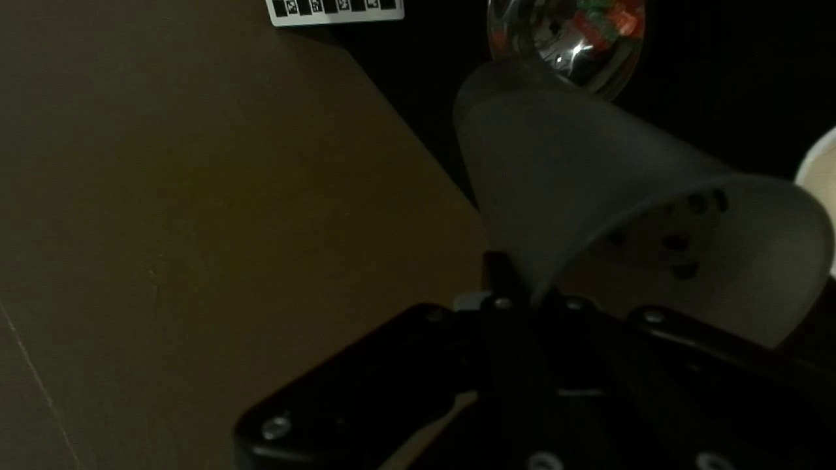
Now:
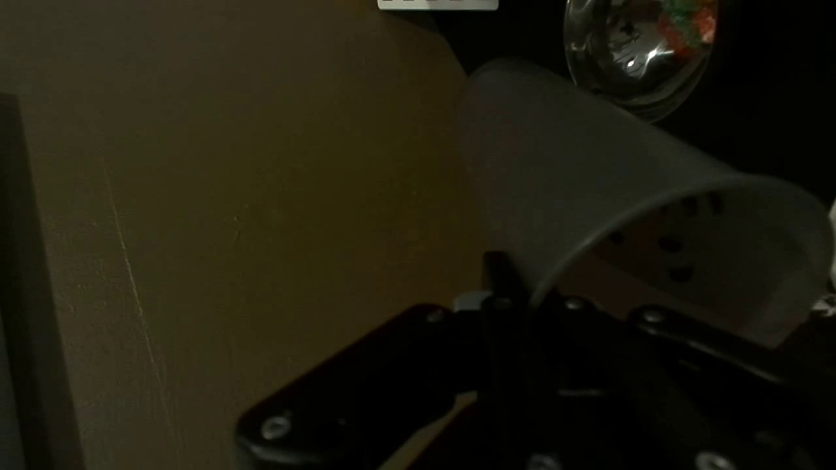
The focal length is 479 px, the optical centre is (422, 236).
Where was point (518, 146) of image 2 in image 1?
[524, 152]
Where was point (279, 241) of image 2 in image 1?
[207, 288]
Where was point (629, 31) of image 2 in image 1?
[555, 29]
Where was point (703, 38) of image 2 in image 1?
[620, 31]
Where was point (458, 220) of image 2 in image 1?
[395, 235]
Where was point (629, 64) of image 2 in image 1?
[558, 61]
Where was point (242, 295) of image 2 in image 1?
[174, 356]
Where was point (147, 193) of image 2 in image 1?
[33, 258]
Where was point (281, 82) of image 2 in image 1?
[177, 112]
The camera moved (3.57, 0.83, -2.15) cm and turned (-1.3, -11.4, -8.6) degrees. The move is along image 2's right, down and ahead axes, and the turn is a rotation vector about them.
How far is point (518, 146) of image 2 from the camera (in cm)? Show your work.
Same point in image 1: (524, 152)
Lens distortion: small
With the camera's turn undone = (524, 152) rotated by (1.3, 11.4, 8.6) degrees = (643, 159)
Parallax in x = 643 - 518 = 125 px
Pixels from centre = 643 - 422 = 221 px
Depth = (focal length * move right - pixels from centre * move ahead) / parallax = (479 * 3.57 - 221 * (-2.15)) / 125 = (1710.03 - (-475.15)) / 125 = 2185.18 / 125 = 17.5 cm
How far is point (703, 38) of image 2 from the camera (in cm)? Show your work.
Same point in image 1: (620, 31)
Lens distortion: small
With the camera's turn undone = (620, 31) rotated by (1.3, 11.4, 8.6) degrees = (781, 36)
Parallax in x = 781 - 703 = 78 px
Pixels from centre = 781 - 422 = 359 px
Depth = (focal length * move right - pixels from centre * move ahead) / parallax = (479 * 3.57 - 359 * (-2.15)) / 78 = (1710.03 - (-771.85)) / 78 = 2481.88 / 78 = 31.8 cm
